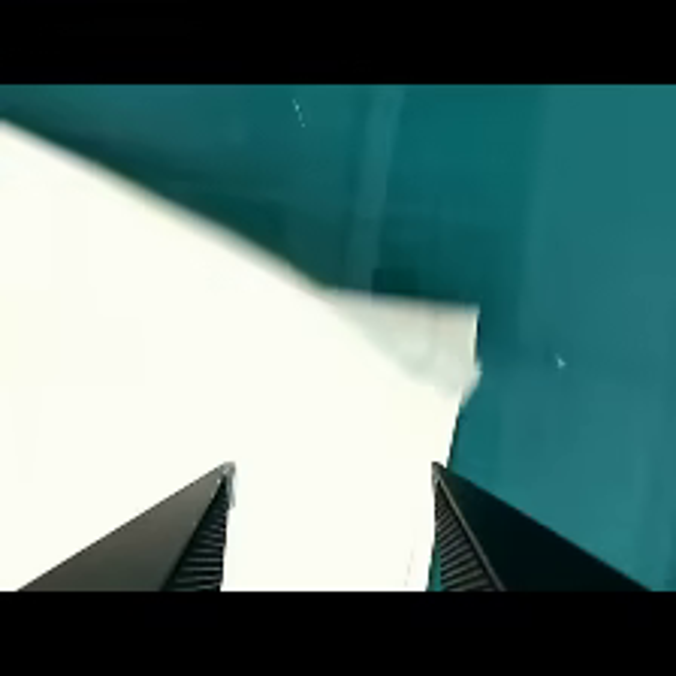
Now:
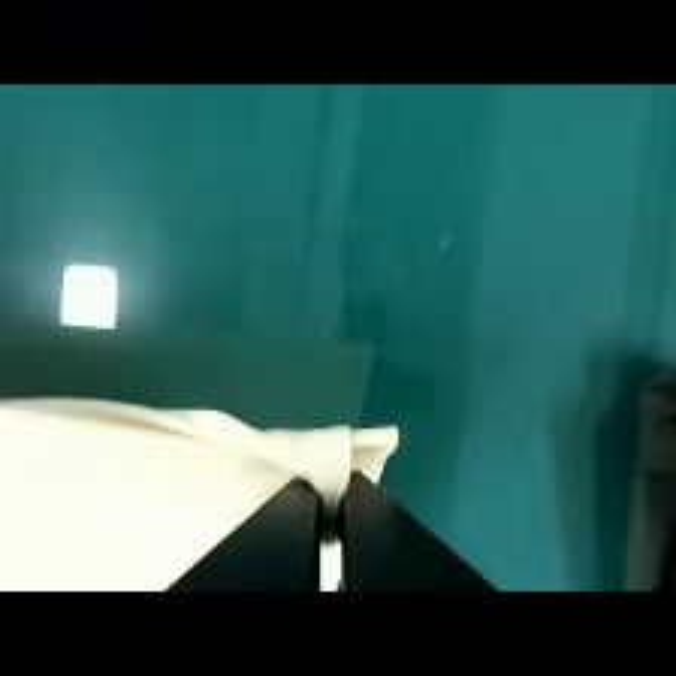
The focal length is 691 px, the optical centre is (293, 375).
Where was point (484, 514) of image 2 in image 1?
out of view
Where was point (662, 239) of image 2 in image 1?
out of view
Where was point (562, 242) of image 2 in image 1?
out of view
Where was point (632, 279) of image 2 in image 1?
out of view
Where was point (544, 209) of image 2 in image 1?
out of view
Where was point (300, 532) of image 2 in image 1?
on the gripper
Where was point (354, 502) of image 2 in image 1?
on the gripper
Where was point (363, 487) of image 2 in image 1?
on the gripper
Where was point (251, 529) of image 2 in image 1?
on the gripper
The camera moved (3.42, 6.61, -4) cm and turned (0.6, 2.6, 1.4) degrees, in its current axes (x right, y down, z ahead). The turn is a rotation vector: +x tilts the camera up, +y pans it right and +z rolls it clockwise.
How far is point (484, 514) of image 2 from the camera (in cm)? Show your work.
Match in image 1: out of view, so can't triangulate
Depth by eye: about 34.8 cm
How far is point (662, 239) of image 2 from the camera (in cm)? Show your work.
Match in image 1: out of view, so can't triangulate
Depth by eye: about 34.3 cm
